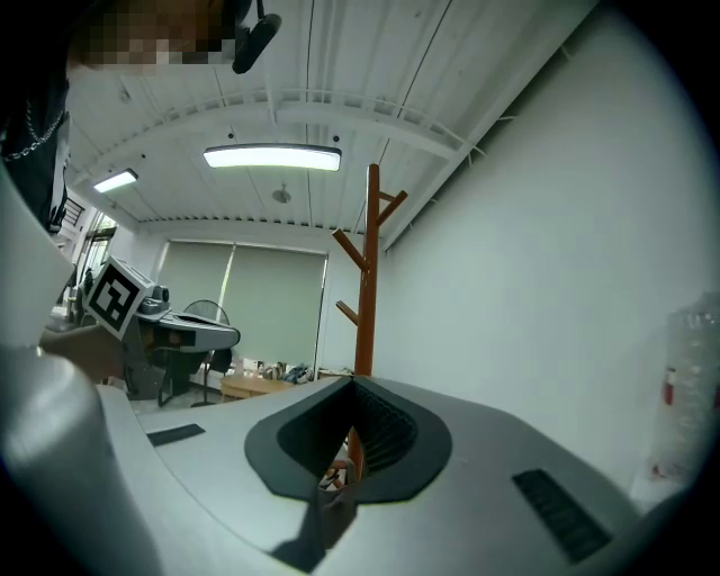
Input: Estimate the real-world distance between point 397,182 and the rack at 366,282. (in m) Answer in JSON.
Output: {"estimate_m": 1.83}
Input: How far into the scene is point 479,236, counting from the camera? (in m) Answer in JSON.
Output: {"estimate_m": 1.08}
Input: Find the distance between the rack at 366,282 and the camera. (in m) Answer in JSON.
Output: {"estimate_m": 0.33}
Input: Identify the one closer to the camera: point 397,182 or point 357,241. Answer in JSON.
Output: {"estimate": "point 397,182"}
